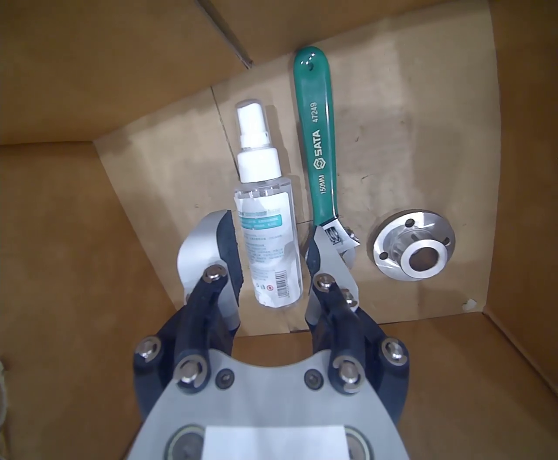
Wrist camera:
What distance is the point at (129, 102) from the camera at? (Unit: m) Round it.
0.12 m
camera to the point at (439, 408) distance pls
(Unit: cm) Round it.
12 cm
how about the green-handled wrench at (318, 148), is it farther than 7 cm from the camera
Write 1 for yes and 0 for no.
1
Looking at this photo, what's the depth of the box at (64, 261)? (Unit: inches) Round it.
5 in
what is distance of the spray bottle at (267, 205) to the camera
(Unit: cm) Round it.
12 cm
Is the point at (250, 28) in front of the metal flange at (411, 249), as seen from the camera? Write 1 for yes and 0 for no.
1
